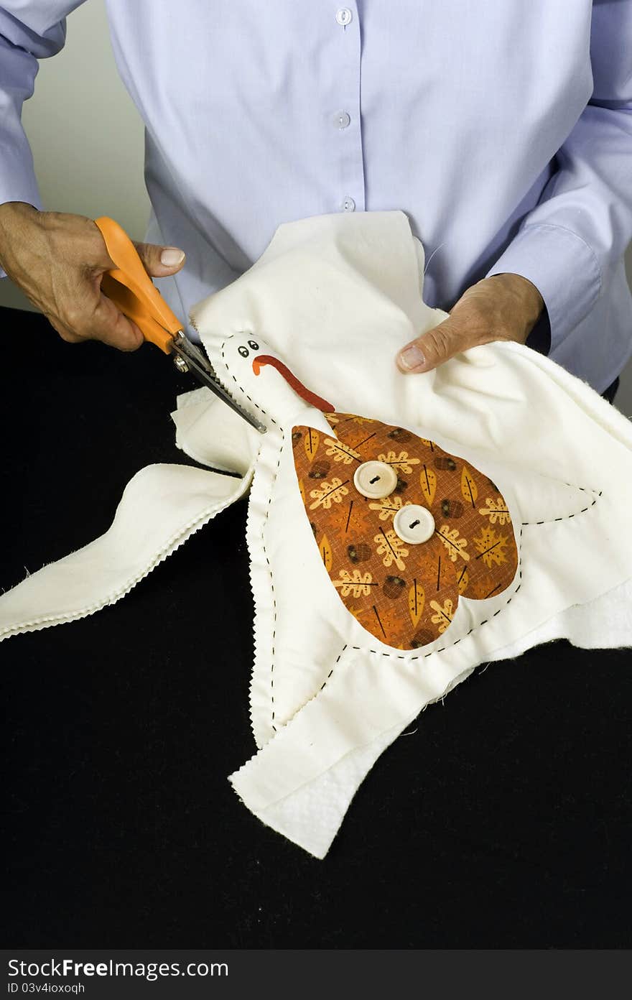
Operator: Tell me how long the orange-handled scissors near x=156, y=312 is, end to end. Roughly is fine.
Robot: 20 cm.
Operator: From this photo, how wide is the orange patterned fabric heart near x=372, y=535? Roughly is fine.
Robot: 16 cm.
Operator: Tell me how far into the scene the orange-handled scissors near x=156, y=312 sits, measured from the camera. Roughly is fine.
Robot: 99 cm.
